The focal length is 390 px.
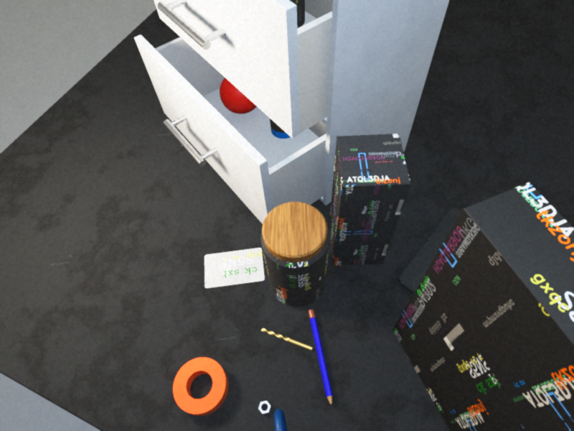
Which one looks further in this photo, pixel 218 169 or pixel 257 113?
pixel 257 113

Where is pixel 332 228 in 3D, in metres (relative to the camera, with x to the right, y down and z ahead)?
(0.065, 0.018, 0.558)

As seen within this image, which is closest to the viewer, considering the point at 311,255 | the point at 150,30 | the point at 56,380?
the point at 311,255

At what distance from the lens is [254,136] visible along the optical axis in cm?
70.6

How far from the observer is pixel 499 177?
64.5cm

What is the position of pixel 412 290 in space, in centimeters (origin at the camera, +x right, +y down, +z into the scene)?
(17.2, 10.2, 53.8)

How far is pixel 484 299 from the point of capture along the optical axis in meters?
0.294

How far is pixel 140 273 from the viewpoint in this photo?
22.83 inches

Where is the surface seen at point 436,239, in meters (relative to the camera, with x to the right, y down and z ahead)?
(0.220, 0.035, 0.578)

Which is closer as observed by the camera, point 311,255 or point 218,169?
point 311,255

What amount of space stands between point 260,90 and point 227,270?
0.844 ft

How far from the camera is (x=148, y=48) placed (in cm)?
60.4

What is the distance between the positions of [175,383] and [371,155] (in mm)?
355

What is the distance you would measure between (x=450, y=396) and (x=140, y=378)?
368 mm

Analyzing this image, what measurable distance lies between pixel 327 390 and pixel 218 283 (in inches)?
8.13

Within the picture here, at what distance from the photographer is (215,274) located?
1.879 ft

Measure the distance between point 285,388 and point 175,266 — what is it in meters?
0.234

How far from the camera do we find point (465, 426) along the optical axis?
1.334 feet

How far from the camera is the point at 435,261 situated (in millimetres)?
345

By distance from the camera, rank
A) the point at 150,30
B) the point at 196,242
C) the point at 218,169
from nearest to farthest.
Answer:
the point at 196,242
the point at 218,169
the point at 150,30

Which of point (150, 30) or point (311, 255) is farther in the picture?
point (150, 30)

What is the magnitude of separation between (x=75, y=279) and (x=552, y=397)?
583 millimetres

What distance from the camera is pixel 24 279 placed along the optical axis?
1.916 ft
